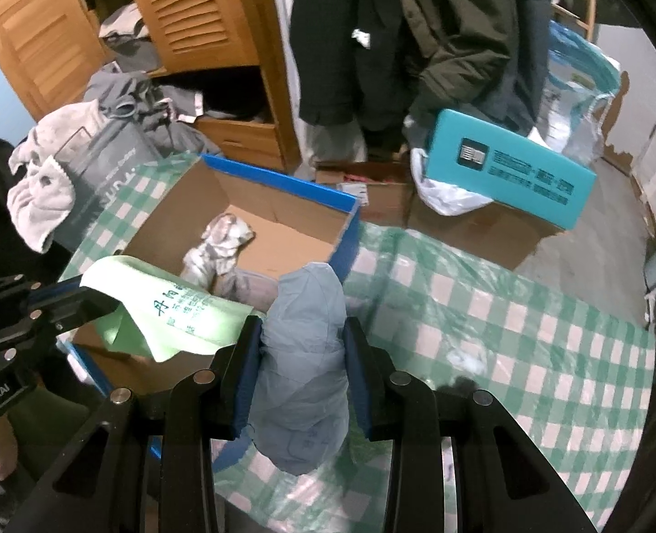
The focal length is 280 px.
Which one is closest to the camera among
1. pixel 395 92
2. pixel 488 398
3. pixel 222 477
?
pixel 488 398

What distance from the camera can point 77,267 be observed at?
0.390m

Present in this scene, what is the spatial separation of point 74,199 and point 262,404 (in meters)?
0.557

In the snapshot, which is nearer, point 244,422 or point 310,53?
point 244,422

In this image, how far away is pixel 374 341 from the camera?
299 millimetres

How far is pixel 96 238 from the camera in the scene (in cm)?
41.7

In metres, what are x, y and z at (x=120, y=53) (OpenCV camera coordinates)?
(-0.767, -0.811, 0.604)

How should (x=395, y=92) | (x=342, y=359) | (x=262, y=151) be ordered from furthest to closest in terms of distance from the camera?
(x=262, y=151), (x=395, y=92), (x=342, y=359)

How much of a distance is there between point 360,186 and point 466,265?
42.2 cm

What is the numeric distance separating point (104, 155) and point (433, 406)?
0.680 meters

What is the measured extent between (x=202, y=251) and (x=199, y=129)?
74.3 centimetres

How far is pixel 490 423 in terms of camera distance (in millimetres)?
57

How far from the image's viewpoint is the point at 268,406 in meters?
0.098

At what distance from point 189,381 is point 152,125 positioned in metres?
0.972

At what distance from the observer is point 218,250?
1.130ft

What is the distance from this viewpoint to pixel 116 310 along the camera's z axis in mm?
118

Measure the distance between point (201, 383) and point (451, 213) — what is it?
50.4 centimetres

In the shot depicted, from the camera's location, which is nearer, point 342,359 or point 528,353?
point 342,359

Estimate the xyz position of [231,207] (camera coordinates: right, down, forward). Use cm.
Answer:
(-15.0, -9.2, 41.4)

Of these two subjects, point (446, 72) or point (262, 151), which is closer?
point (446, 72)

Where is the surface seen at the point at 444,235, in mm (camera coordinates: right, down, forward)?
(273, -70, 617)

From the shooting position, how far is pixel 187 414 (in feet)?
0.193

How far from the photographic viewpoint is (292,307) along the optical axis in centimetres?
11.2
